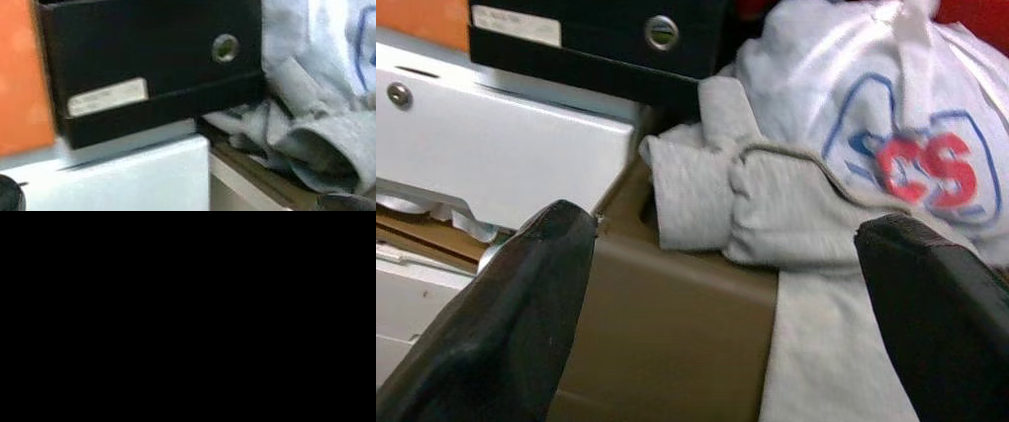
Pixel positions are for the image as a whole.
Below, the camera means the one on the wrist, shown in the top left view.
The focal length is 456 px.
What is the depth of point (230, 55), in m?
0.402
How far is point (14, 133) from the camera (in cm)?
38.2
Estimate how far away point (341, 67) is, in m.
0.446
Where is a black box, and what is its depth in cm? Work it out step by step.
Position in the image: (147, 44)
Edges: (50, 79), (261, 45)
Size in the image = sqrt((261 - 50)^2 + (79 - 45)^2) = 214 px
True size ≈ 19.0 cm
Distance = focal length * true size / size in the image = 456 * 19.0 / 214 = 40.5 cm
